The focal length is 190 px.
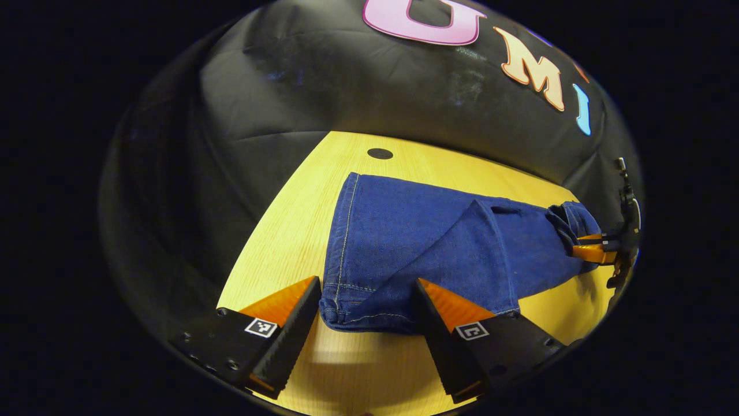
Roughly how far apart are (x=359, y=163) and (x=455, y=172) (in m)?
0.196

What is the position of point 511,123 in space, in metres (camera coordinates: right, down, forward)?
(0.405, -0.285, 0.351)

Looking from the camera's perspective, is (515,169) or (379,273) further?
(515,169)

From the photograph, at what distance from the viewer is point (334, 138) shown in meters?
0.392

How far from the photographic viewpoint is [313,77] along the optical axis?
308 mm

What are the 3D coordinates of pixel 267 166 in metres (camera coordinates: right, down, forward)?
(-0.292, -0.146, 0.453)

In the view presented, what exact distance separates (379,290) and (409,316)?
3.4 cm

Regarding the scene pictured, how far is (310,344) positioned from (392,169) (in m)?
0.298

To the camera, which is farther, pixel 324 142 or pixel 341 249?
pixel 324 142

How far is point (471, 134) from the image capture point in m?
0.407

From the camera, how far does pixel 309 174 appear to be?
0.262 metres

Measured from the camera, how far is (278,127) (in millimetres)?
394

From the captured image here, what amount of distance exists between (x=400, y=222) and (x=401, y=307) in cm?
10.4

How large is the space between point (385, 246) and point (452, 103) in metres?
0.424

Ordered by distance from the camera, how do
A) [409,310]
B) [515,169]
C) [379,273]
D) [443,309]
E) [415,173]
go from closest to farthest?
[443,309], [409,310], [379,273], [415,173], [515,169]

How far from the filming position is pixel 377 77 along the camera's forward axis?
1.029 ft

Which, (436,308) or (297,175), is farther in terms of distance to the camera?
(297,175)

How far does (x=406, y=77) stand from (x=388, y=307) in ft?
1.549

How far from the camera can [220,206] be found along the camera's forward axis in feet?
1.388

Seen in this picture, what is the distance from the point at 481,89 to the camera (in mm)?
298

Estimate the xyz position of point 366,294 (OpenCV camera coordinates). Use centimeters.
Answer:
(-0.3, 7.3, 13.0)

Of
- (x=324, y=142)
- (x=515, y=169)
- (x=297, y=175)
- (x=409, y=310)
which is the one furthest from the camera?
(x=515, y=169)

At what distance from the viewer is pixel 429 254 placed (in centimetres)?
16.6
